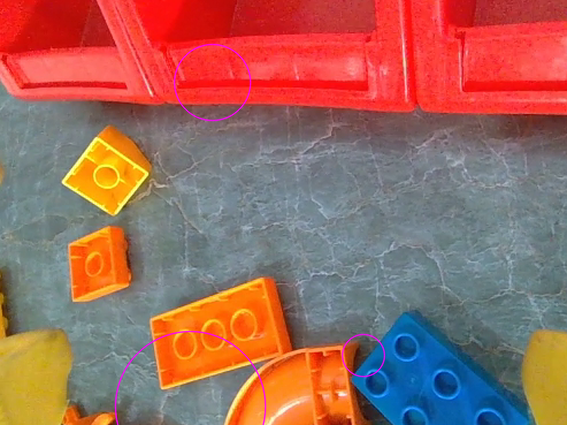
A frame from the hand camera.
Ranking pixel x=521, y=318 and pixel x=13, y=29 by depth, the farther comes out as pixel x=13, y=29.
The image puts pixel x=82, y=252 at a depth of 9.8 inches.
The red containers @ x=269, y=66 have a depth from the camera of 6.8 inches.
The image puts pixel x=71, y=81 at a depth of 9.5 inches.
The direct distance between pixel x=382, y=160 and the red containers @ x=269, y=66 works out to 2.4 inches.
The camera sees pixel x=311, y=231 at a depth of 7.8 inches.
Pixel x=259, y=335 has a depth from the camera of 7.6 inches.
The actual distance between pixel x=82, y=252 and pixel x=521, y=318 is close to 8.5 inches.
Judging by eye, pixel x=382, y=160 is 7.4 inches from the camera.
